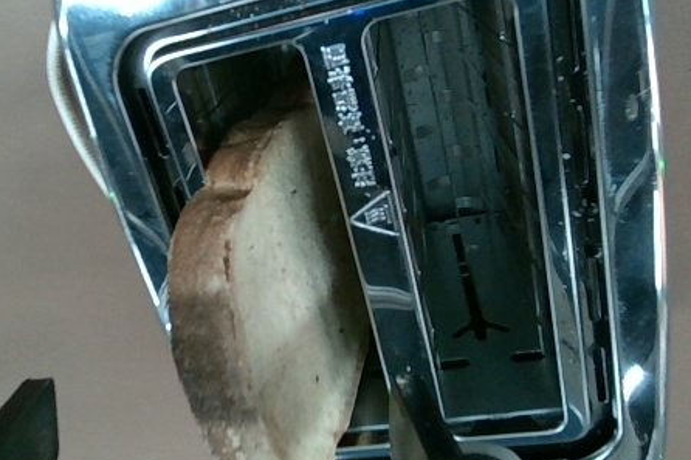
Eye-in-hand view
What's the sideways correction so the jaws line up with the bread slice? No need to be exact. 1 centimetre right
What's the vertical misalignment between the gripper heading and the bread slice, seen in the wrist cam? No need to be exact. 3 centimetres up
